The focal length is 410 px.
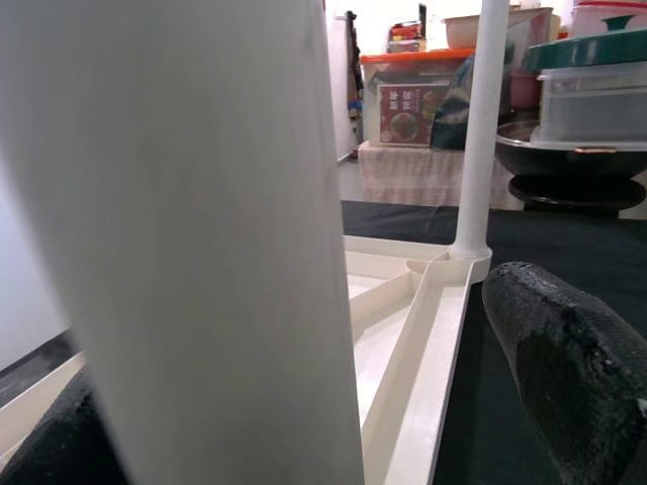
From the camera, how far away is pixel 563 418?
0.068m

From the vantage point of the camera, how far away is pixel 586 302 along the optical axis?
7.1cm

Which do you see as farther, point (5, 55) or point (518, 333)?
point (518, 333)

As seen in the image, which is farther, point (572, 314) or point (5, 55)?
point (572, 314)

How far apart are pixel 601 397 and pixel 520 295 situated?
0.025m

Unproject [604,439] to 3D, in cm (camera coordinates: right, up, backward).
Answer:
(4.1, -2.9, -6.0)

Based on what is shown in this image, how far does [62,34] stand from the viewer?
43mm

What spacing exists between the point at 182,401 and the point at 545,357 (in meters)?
0.062

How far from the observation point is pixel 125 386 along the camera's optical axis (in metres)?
0.061

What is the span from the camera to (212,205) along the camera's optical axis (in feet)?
0.177

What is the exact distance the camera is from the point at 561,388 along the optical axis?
6.9 cm

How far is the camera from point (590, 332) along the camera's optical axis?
6.5cm

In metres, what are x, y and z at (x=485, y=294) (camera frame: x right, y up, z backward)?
(0.039, -0.014, -0.101)

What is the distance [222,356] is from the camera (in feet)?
0.202
